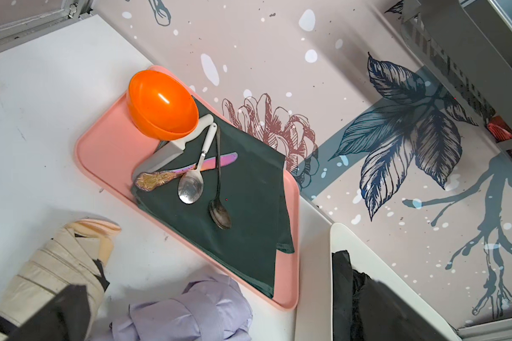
<question>Does the end effector need a leftward or rightward shift to align with the orange bowl @ <164, 114>?</question>
<answer>Left</answer>
<question>Does the handle @ <212, 128> sit on the left-hand side of the gripper in this picture?</question>
<answer>Yes</answer>
<question>Find the depth of the handle @ <212, 128>.</question>
<answer>52.4 cm</answer>
<question>If the gripper moves 78 cm in the direction it points, is it still short of the orange bowl @ <164, 114>, or not?</question>
<answer>No</answer>
